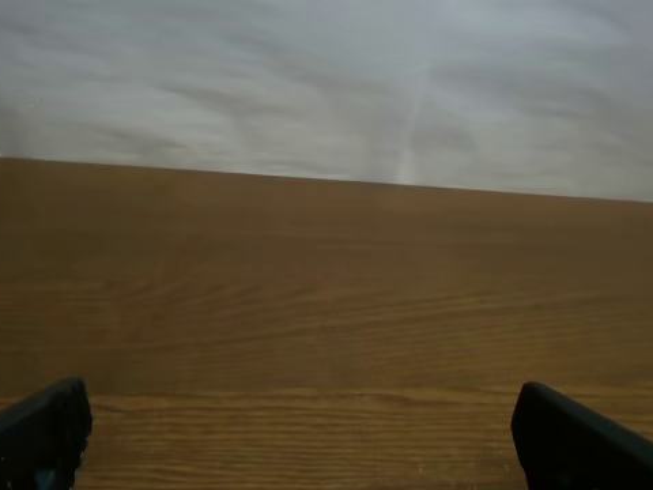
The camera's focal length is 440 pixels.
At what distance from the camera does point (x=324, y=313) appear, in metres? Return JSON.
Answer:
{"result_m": 0.397}
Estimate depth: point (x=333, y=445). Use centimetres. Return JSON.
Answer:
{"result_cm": 28.7}
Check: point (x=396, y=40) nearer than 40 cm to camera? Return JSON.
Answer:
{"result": false}
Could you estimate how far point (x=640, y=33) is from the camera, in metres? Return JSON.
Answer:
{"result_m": 0.620}
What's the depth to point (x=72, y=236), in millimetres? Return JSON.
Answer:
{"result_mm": 431}
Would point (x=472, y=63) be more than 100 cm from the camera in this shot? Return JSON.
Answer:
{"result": false}
